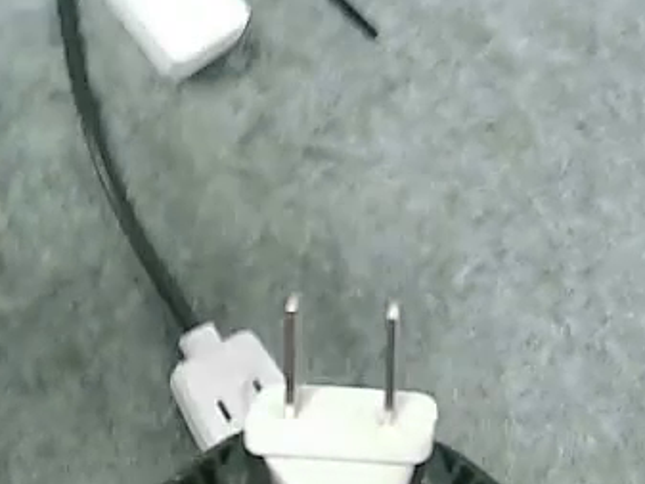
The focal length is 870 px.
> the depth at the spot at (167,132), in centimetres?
28.9 cm from the camera.
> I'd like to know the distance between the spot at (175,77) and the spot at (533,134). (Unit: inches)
That's roughly 5.1 in.
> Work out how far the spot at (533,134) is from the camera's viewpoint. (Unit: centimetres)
32.3 cm from the camera.
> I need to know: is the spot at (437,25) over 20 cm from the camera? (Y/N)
Y.
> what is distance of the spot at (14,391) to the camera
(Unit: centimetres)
That's 25.9 cm.
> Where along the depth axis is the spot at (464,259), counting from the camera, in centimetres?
Approximately 30.6 cm.
